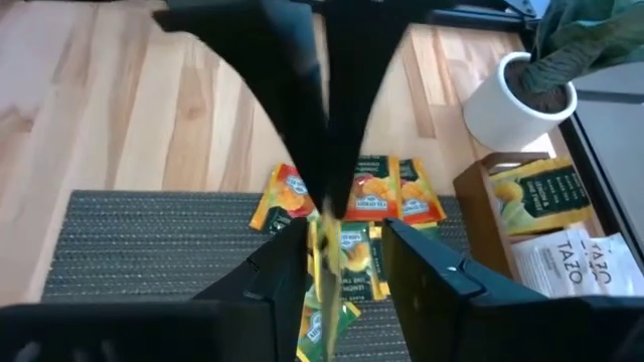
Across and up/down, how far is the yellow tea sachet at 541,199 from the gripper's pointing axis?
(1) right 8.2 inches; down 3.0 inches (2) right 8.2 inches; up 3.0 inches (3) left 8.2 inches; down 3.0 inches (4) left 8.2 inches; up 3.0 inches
1

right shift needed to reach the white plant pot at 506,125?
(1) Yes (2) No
1

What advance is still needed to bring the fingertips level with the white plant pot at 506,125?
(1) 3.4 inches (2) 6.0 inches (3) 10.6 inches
3

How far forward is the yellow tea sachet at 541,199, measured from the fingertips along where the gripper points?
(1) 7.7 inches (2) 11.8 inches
1

